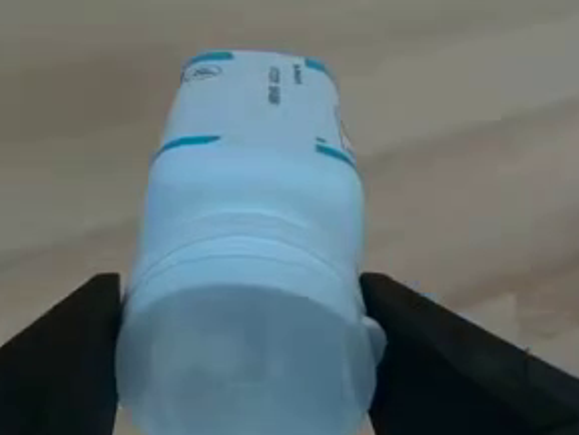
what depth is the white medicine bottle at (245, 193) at 4.0 in
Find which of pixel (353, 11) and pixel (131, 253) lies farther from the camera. pixel (131, 253)
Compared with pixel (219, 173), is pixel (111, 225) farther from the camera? yes
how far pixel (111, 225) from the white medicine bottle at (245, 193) 4.9 in
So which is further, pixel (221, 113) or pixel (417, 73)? pixel (417, 73)
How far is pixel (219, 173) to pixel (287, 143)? 0.6 in
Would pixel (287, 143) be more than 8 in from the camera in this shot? no
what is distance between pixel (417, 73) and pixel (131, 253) 7.9 in
